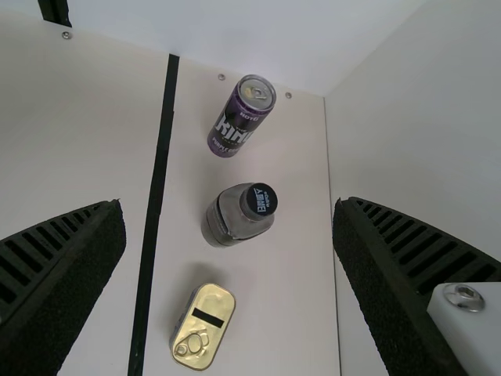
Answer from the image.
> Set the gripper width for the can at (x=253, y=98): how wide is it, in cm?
The can at (x=253, y=98) is approximately 5.2 centimetres in width.
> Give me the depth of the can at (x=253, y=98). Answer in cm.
The depth of the can at (x=253, y=98) is 39.5 centimetres.
